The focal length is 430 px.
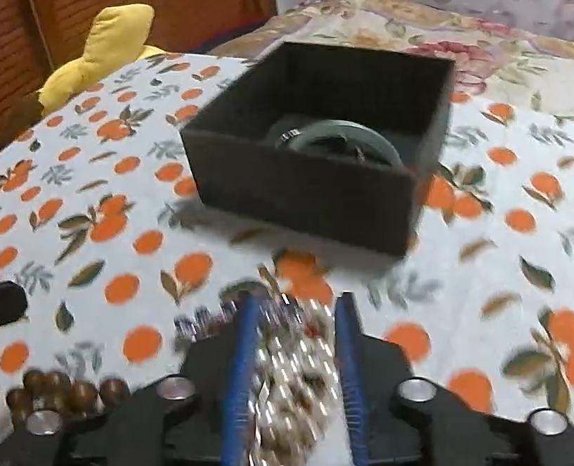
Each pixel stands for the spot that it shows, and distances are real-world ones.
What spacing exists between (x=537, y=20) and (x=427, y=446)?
2.137 m

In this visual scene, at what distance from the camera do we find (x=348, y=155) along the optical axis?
0.905 ft

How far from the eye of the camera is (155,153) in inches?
12.48

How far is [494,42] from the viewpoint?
1059 millimetres

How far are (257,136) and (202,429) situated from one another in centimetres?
24.7

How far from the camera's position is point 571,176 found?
0.242 meters

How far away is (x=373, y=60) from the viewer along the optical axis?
273 millimetres

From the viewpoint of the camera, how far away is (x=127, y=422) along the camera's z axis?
68 mm

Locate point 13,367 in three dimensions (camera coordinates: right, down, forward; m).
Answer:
(-0.148, 0.075, 0.194)

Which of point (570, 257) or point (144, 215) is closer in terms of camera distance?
point (570, 257)

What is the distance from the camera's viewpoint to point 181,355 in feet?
0.636

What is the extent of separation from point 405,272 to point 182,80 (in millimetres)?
310

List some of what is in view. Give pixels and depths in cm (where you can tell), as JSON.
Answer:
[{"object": "pale green bangle", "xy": [341, 141]}, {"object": "flowered bedspread", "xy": [510, 56], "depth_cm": 98.7}]

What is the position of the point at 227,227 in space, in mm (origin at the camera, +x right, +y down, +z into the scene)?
(-35, -3, 250)

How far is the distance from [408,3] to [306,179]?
4.394ft

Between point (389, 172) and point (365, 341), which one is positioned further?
point (389, 172)

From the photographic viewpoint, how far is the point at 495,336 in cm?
17.8
